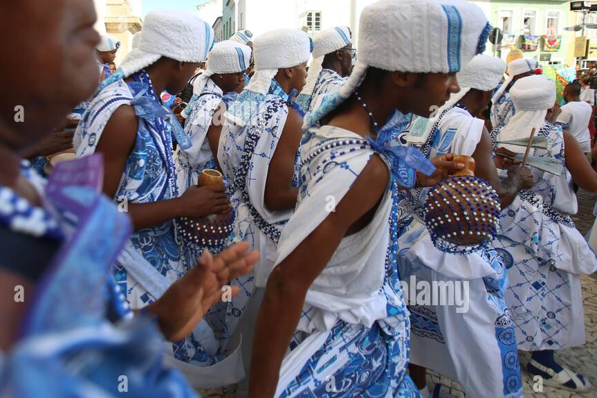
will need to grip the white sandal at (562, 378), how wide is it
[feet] Around 0.3 feet
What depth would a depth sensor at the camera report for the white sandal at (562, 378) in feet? Around 7.8 feet
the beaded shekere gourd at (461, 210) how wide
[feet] Around 0.7 feet
